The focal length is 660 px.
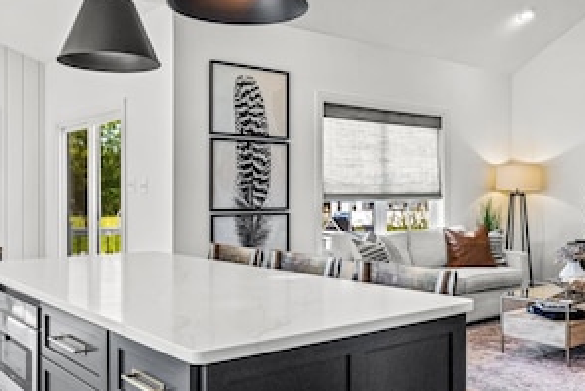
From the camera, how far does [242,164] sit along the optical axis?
212 inches

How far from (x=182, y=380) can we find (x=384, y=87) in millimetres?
5421

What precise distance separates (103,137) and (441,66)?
3.56 m

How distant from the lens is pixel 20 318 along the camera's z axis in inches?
94.1

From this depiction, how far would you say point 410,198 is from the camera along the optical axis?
22.5ft

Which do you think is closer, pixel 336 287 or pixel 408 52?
pixel 336 287

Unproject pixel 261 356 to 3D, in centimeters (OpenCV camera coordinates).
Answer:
(-7, 37, 149)

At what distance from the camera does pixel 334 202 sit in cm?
630

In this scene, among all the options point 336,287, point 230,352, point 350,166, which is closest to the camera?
point 230,352

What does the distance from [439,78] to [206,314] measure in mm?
5794

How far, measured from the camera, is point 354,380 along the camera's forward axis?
168 cm

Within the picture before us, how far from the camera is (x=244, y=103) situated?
5.40m

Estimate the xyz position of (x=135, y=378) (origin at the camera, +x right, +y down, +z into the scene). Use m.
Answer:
(-0.38, 0.45, 1.62)

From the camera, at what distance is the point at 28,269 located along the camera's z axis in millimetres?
2813

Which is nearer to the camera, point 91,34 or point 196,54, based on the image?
point 91,34

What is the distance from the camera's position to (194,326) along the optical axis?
5.24ft

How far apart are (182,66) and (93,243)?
2296mm

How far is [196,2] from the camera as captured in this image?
2236 mm

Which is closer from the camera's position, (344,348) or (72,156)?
(344,348)

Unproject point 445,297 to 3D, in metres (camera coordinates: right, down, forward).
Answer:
(0.50, 0.33, 2.10)

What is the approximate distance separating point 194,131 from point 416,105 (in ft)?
8.84

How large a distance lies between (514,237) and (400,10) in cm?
316

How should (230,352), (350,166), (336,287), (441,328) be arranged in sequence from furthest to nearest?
(350,166) > (336,287) > (441,328) > (230,352)
